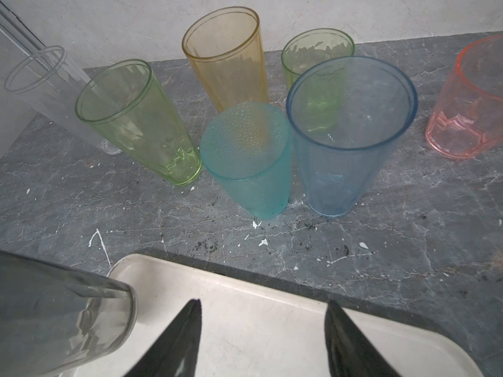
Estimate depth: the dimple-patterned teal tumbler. 7.0 inches
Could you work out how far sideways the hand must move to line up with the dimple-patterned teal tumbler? 0.5 inches to the left
